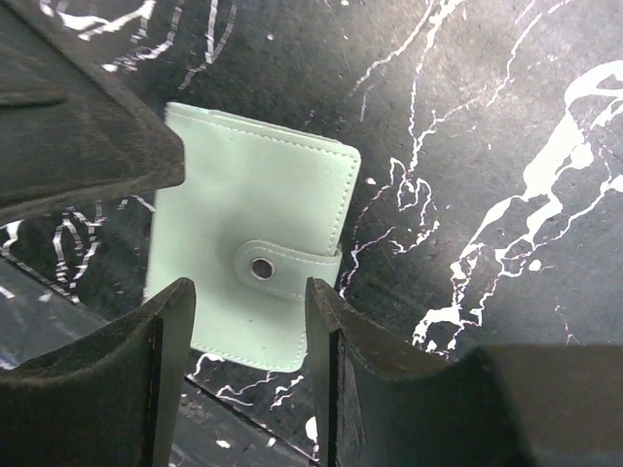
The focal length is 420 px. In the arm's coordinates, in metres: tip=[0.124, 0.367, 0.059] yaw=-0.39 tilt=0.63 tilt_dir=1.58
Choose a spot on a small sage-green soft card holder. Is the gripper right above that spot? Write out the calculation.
Small sage-green soft card holder: at (246, 226)
Going straight down, the gripper lands at: (264, 265)
Error right in the picture ≈ -0.007 m
Error up in the picture ≈ 0.015 m
Picture right, in the arm's axes = (cos(yaw), sin(yaw)) = (cos(-0.39), sin(-0.39)) = (0.925, -0.380)
Picture up, in the arm's axes = (-sin(yaw), cos(yaw)) = (0.380, 0.925)
Move = error right · picture right + error up · picture up = -0.007 · (0.925, -0.380) + 0.015 · (0.380, 0.925) = (-0.001, 0.017) m
Goal = tip + move = (0.124, 0.367) + (-0.001, 0.017) = (0.123, 0.384) m
Length of the move = √((-0.001)² + 0.017²) = 0.017 m
Lined up (within 0.02 m)? 0.017 < 0.02, so yes
